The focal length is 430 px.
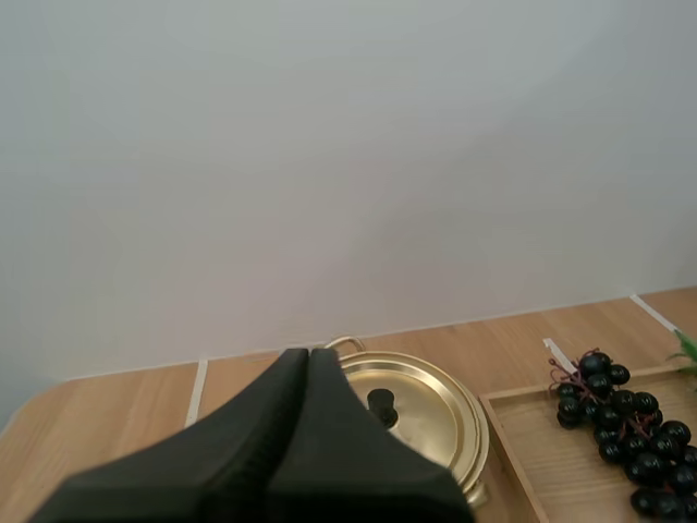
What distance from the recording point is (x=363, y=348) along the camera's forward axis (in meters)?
0.54

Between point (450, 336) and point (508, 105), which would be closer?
point (508, 105)

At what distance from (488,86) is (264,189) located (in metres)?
0.26

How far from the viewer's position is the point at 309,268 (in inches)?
20.23

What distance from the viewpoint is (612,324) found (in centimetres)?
55.9

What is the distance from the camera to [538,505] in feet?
1.12

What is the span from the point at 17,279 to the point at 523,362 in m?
0.59

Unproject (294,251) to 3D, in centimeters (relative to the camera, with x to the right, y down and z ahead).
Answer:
(-7.2, -1.1, 49.9)

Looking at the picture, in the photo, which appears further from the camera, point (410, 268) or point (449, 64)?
point (410, 268)

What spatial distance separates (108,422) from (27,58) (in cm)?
38.1

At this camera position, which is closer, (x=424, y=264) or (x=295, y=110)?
(x=295, y=110)

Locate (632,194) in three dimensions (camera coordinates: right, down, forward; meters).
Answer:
(0.343, -0.082, 0.522)

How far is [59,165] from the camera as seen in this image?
414mm

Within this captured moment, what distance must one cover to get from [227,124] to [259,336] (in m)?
0.27

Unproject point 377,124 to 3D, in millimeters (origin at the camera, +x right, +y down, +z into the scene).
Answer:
(22, -140, 437)

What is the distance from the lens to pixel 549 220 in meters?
0.52

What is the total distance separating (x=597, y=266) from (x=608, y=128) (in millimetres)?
192

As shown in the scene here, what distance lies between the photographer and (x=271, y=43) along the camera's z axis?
0.39m

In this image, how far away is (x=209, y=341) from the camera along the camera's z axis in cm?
54.9

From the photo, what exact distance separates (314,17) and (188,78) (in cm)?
12.8

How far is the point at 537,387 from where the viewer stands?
0.45 meters
